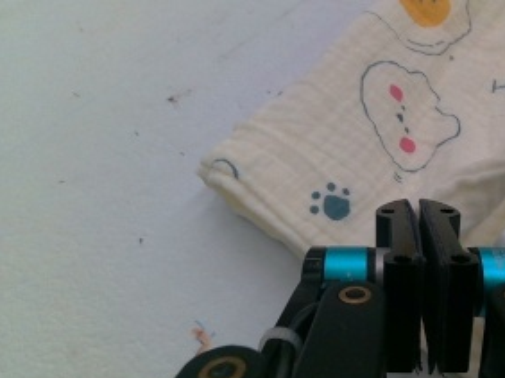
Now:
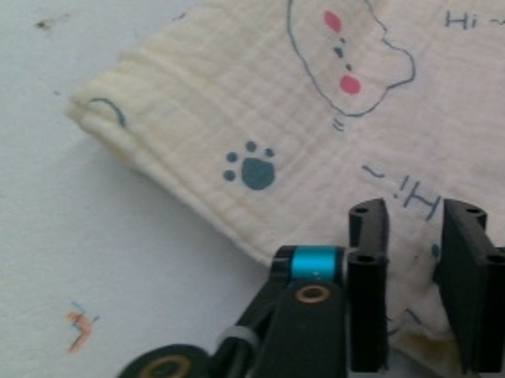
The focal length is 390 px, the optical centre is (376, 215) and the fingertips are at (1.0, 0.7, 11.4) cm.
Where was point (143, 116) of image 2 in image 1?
[250, 168]
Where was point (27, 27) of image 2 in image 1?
[161, 101]
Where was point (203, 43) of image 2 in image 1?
[295, 111]
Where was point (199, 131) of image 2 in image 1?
[291, 176]
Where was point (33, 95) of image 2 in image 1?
[165, 156]
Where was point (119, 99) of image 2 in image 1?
[233, 158]
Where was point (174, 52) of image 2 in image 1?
[273, 120]
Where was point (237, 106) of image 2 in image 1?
[320, 156]
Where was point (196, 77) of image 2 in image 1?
[289, 137]
